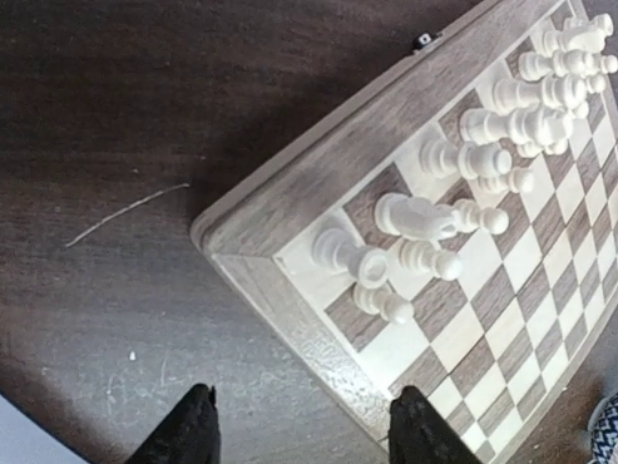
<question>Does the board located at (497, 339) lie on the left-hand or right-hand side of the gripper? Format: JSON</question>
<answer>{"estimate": "right"}</answer>
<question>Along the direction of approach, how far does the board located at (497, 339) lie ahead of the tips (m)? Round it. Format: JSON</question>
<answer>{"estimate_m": 0.10}</answer>
